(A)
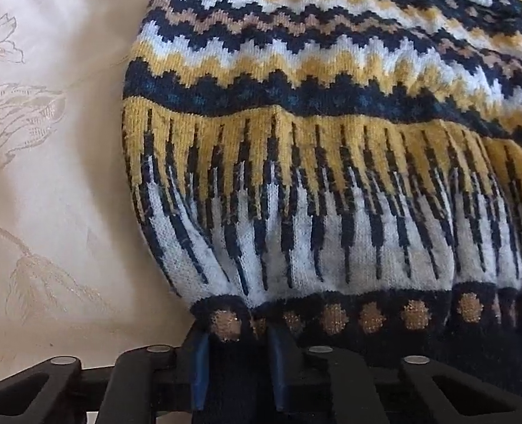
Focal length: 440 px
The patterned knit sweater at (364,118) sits 7.8 inches from the camera.
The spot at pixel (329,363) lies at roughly 3.7 inches from the camera.
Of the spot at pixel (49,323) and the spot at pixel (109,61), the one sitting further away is the spot at pixel (109,61).
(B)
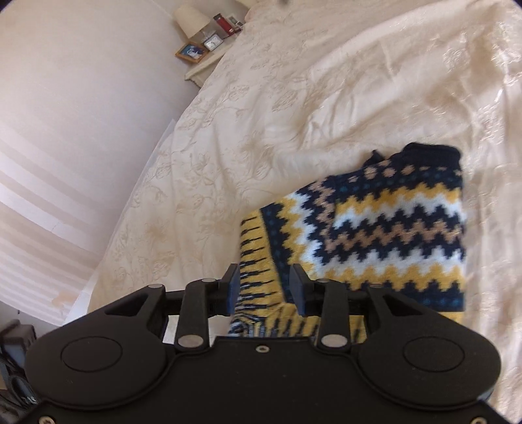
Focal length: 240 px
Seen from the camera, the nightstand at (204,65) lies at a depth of 51.7 inches.
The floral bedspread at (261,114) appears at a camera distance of 17.7 inches.
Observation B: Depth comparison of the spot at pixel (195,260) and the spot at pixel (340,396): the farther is the spot at pixel (195,260).
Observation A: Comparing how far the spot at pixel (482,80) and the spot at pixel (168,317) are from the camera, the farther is the spot at pixel (482,80).
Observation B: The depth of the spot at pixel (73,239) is 37.7 inches.
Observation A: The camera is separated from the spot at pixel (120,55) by 8.1 inches.
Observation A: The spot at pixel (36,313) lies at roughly 5.4 inches from the camera.
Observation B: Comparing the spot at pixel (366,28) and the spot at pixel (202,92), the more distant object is the spot at pixel (202,92).
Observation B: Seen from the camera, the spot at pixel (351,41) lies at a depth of 14.6 inches.
